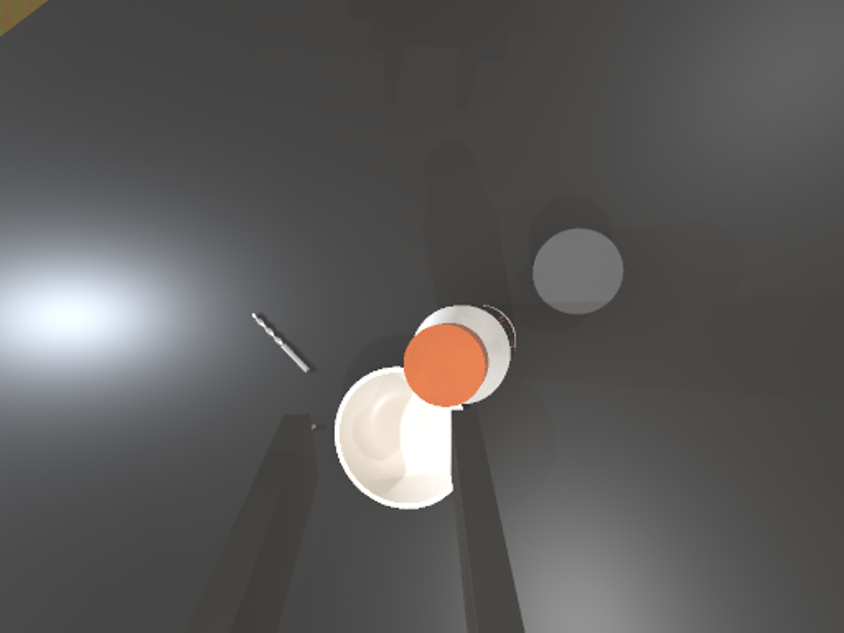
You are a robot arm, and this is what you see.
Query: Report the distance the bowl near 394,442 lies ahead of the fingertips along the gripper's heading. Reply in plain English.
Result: That'd be 143 millimetres.
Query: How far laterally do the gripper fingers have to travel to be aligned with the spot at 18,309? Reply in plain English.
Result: Roughly 307 millimetres to the left.
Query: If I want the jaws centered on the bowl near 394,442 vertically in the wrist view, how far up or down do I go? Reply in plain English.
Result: Jog 114 millimetres down.
